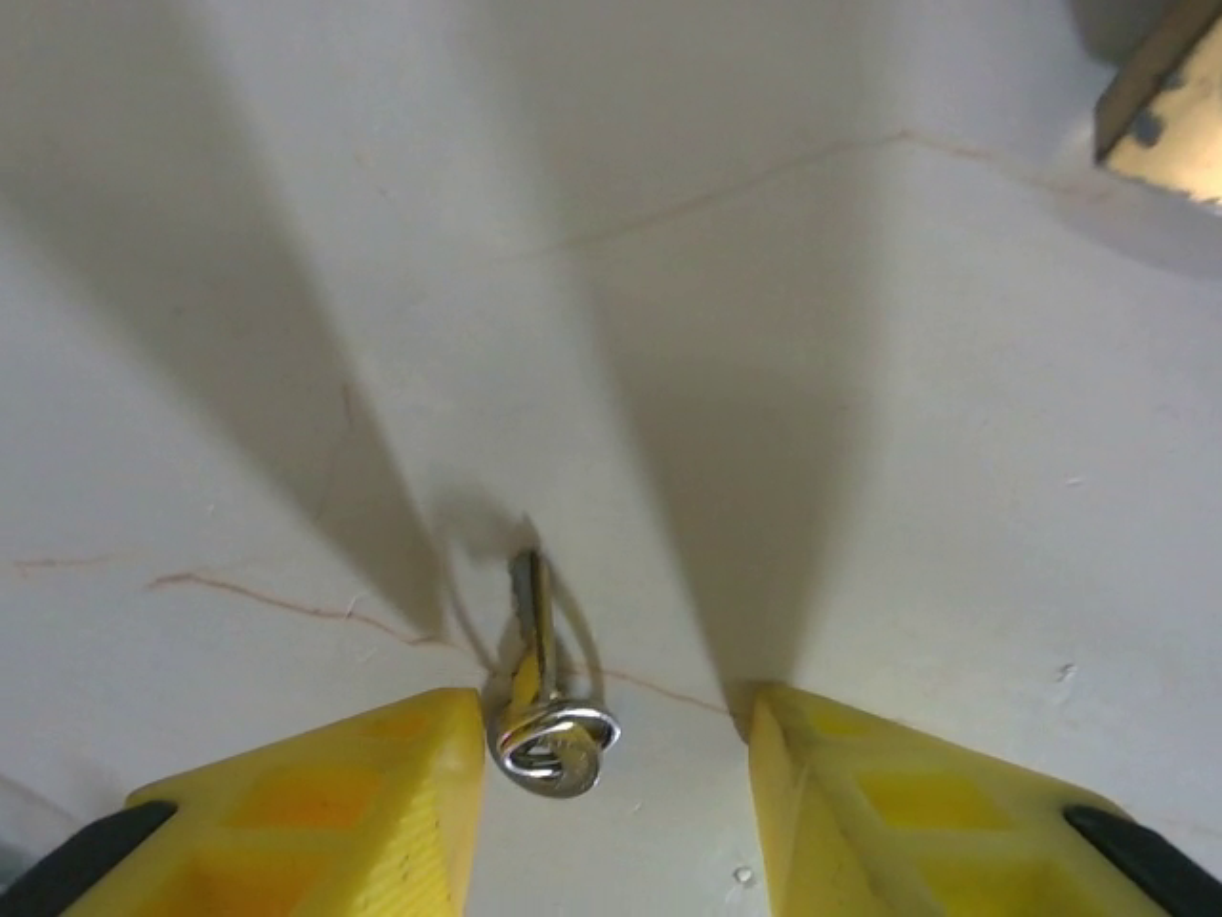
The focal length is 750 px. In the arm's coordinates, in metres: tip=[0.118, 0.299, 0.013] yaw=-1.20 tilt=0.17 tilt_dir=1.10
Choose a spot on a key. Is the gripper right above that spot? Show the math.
Key: pixel (545, 692)
Where the gripper would land: (618, 726)
Offset right in the picture ≈ -0.009 m
Offset up in the picture ≈ 0.005 m
Picture right, in the arm's axes = (cos(yaw), sin(yaw)) = (cos(-1.20), sin(-1.20)) = (0.362, -0.932)
Picture up, in the arm's axes = (-sin(yaw), cos(yaw)) = (0.932, 0.362)
Move = offset right · picture right + offset up · picture up = -0.009 · (0.362, -0.932) + 0.005 · (0.932, 0.362) = (0.001, 0.010) m
New position = tip + move = (0.118, 0.299) + (0.001, 0.010) = (0.119, 0.309) m
Length of the move = √(0.001² + 0.010²) = 0.010 m
Lined up (within 0.02 m)? 0.010 < 0.02, so yes
